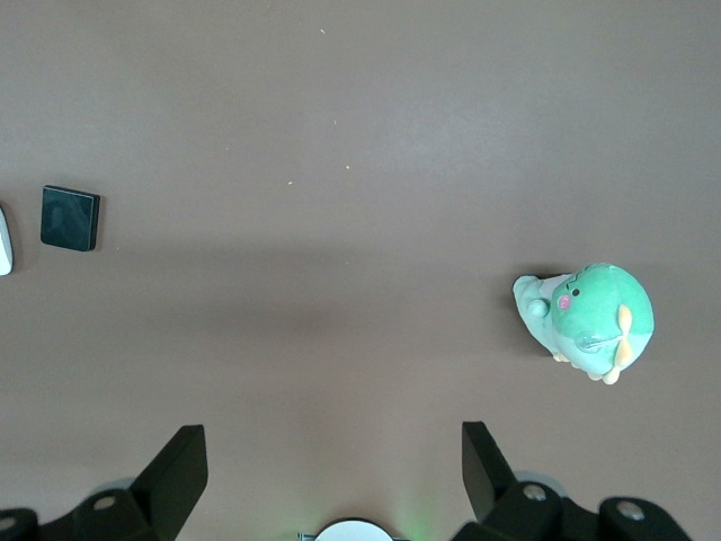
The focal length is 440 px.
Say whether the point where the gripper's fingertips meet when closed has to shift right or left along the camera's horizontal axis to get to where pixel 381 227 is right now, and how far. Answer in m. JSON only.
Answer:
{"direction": "right", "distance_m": 0.037}

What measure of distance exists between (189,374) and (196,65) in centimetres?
44.8

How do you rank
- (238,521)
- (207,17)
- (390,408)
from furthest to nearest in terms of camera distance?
(238,521), (390,408), (207,17)

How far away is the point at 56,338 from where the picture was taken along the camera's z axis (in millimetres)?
668

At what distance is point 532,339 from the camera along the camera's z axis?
643 mm

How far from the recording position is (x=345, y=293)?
2.097ft

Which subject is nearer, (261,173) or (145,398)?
(261,173)

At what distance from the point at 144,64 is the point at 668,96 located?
0.703 meters

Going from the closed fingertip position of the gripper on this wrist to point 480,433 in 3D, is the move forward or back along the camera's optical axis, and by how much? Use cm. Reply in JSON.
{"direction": "back", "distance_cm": 2.7}

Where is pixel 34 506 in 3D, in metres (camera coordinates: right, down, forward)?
(-0.553, 0.394, 0.729)

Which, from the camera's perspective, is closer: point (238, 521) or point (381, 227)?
point (381, 227)

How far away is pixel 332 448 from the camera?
68.9cm

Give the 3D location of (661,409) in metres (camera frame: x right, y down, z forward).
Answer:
(0.456, 0.210, 0.659)

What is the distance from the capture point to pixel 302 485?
704mm

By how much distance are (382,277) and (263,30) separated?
37.0 cm

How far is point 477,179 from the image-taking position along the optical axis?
0.602 m

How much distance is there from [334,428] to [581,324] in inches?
15.82

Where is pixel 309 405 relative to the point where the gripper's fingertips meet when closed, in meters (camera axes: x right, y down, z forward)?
(-0.073, 0.146, 0.512)

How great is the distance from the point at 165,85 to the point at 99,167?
0.495ft

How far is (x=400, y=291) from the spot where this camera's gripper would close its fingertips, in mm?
478

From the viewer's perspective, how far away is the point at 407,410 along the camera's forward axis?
0.672 m

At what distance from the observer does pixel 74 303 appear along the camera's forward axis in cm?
65.6

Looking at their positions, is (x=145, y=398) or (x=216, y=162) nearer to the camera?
(x=216, y=162)

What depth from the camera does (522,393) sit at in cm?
66.1

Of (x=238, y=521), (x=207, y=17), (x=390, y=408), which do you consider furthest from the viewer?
(x=238, y=521)

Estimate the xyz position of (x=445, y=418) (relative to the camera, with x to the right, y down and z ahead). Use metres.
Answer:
(0.128, 0.226, 0.673)

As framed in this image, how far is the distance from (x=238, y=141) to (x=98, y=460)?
0.565 m
